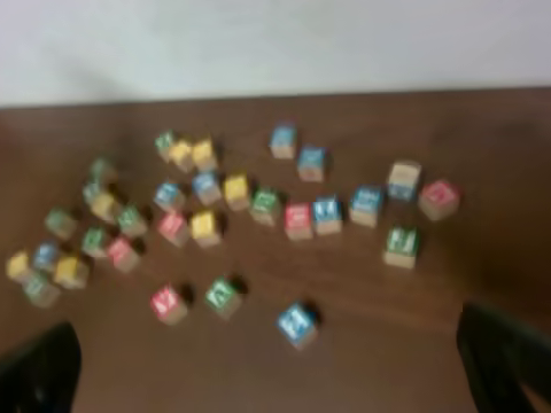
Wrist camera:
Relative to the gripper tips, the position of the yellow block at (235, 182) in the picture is higher.
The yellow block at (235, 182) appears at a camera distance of 51 centimetres.
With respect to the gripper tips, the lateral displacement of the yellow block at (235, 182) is 3 centimetres to the left.
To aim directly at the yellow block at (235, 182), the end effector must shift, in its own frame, down.
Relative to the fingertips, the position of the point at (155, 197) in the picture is higher.
